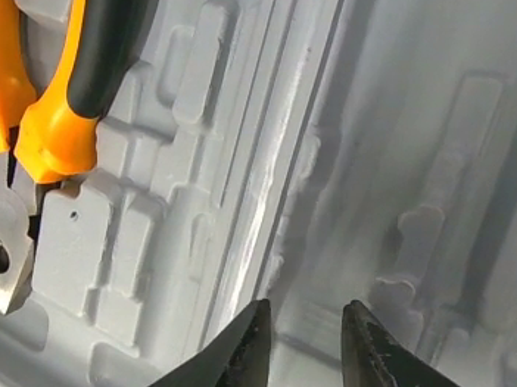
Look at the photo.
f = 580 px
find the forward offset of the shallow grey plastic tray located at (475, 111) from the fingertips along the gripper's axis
1.3 in
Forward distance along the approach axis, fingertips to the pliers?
2.0 in
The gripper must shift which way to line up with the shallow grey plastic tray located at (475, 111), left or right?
right
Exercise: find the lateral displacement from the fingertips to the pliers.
3.2 in left
